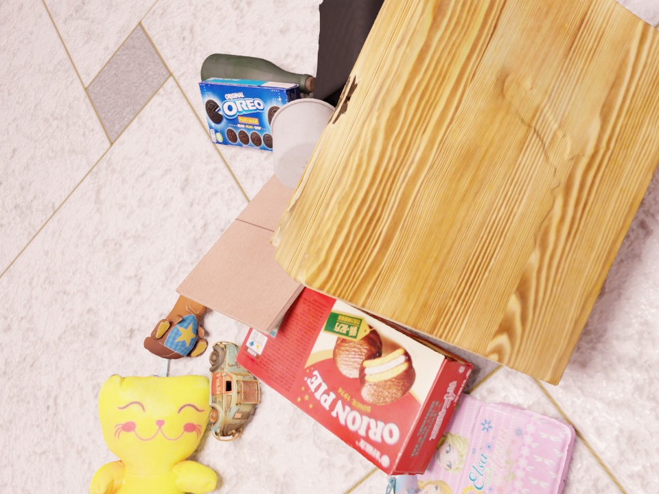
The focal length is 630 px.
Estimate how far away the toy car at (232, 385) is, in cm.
70.9
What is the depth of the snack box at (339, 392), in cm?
62.4
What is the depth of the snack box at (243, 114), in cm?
78.0
